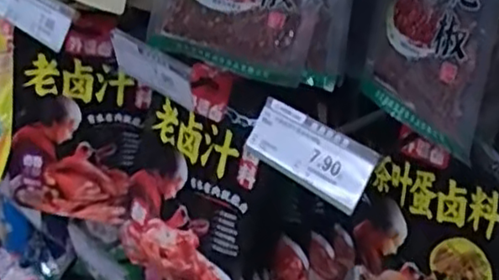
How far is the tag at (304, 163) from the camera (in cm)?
44.2
